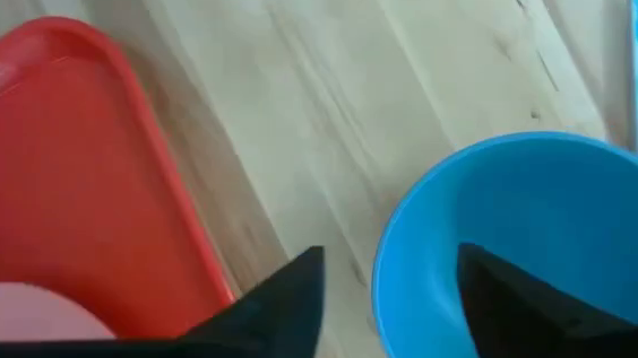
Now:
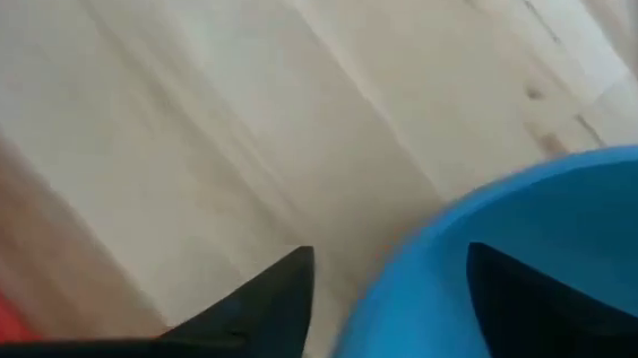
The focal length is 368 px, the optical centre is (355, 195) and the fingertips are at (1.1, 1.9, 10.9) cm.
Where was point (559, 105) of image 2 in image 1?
[550, 125]
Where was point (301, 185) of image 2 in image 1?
[378, 147]
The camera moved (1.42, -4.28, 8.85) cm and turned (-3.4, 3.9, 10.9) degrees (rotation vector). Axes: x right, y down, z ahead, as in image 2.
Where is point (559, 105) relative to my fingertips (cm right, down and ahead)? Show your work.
In image 1: (550, 125)
Lens distortion: small
Corrected for the turn = (550, 125) rotated by (3.4, -3.9, -10.9) degrees = (504, 72)
Parallax in x = 504 - 559 = -55 px
Pixels from centre = 504 - 355 = 149 px
Depth = (focal length × move right - pixels from centre × move ahead) / parallax = (368 × 1.42 - 149 × 8.85) / (-55) = (522.56 - 1318.65) / (-55) = -796.09 / (-55) = 14.5 cm
Right of the camera = (x - centre x) × depth / focal length = (559 - 355) × 14.5 / 368 = 8.0 cm
Down from the camera = (y - centre y) × depth / focal length = (105 - 195) × 14.5 / 368 = -3.5 cm
From the fingertips = (right, down, depth) - fingertips = (8.0, -3.5, 14.5) - (1.1, 1.9, 10.9) = (6.9, -5.4, 3.6) cm
Would the fingertips close on that exact spot? no
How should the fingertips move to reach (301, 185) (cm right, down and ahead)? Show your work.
In image 1: (378, 147)
Lens distortion: small
Corrected for the turn = (378, 147) rotated by (3.4, -3.9, -10.9) degrees = (342, 124)
Parallax in y = 124 - 185 = -61 px
Pixels from centre = 124 - 195 = -71 px
Depth = (focal length × move down - pixels from centre × move ahead) / parallax = (368 × (-4.28) - (-71) × 8.85) / (-61) = (-1575.04 - (-628.35)) / (-61) = -946.69 / (-61) = 15.5 cm
Right of the camera = (x - centre x) × depth / focal length = (301 - 355) × 15.5 / 368 = -2.3 cm
Down from the camera = (y - centre y) × depth / focal length = (185 - 195) × 15.5 / 368 = -0.4 cm
From the fingertips = (right, down, depth) - fingertips = (-2.3, -0.4, 15.5) - (1.1, 1.9, 10.9) = (-3.4, -2.3, 4.6) cm
Would the fingertips close on that exact spot? no
